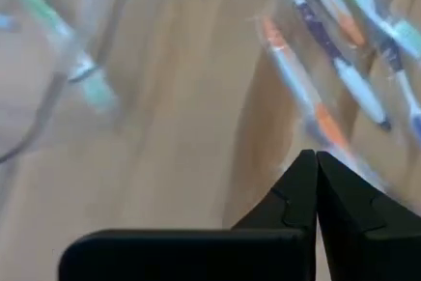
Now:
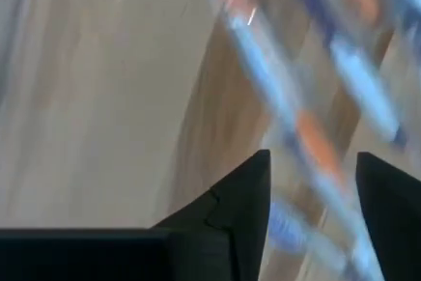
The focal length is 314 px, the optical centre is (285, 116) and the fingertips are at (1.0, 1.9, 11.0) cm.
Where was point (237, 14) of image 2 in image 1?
[274, 45]
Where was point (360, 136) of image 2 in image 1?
[359, 123]
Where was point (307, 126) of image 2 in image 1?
[323, 115]
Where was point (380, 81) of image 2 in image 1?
[370, 85]
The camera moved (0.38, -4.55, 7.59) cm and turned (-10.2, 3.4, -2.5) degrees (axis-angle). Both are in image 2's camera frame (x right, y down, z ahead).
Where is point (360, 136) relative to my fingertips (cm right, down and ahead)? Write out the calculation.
Same point in image 1: (359, 123)
Lens distortion: small
Corrected for the turn = (359, 123) rotated by (10.2, -3.4, 2.5) degrees = (341, 70)
Disparity in y = 70 - 136 = -66 px
Pixels from centre = 70 - 116 = -46 px
Depth = (focal length * move down - pixels from centre * move ahead) / disparity = (314 * (-4.55) - (-46) * 7.59) / (-66) = (-1428.7 - (-349.14)) / (-66) = -1079.56 / (-66) = 16.4 cm
Right of the camera = (x - centre x) * depth / focal length = (360 - 285) * 16.4 / 314 = 3.9 cm
Down from the camera = (y - centre y) * depth / focal length = (136 - 116) * 16.4 / 314 = 1.0 cm
Offset = (right, down, depth) - fingertips = (3.9, 1.0, 16.4) - (1.0, 1.9, 11.0) = (2.9, -0.9, 5.4) cm
Would closing now pinch that exact spot? no
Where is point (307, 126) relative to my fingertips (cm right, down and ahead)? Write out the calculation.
Same point in image 1: (323, 115)
Lens distortion: small
Corrected for the turn = (323, 115) rotated by (10.2, -3.4, 2.5) degrees = (306, 60)
Disparity in y = 60 - 126 = -66 px
Pixels from centre = 60 - 116 = -56 px
Depth = (focal length * move down - pixels from centre * move ahead) / disparity = (314 * (-4.55) - (-56) * 7.59) / (-66) = (-1428.7 - (-425.04)) / (-66) = -1003.66 / (-66) = 15.2 cm
Right of the camera = (x - centre x) * depth / focal length = (307 - 285) * 15.2 / 314 = 1.1 cm
Down from the camera = (y - centre y) * depth / focal length = (126 - 116) * 15.2 / 314 = 0.5 cm
Offset = (right, down, depth) - fingertips = (1.1, 0.5, 15.2) - (1.0, 1.9, 11.0) = (0.1, -1.4, 4.2) cm
Would closing now pinch that exact spot? no
